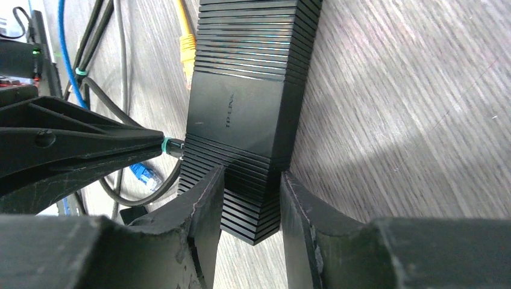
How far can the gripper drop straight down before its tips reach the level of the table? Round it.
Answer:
2 centimetres
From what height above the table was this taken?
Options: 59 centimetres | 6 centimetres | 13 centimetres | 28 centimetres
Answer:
13 centimetres
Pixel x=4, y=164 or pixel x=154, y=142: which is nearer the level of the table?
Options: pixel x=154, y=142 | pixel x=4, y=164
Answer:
pixel x=154, y=142
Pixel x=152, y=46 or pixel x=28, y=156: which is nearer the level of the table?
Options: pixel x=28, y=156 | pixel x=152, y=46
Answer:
pixel x=152, y=46
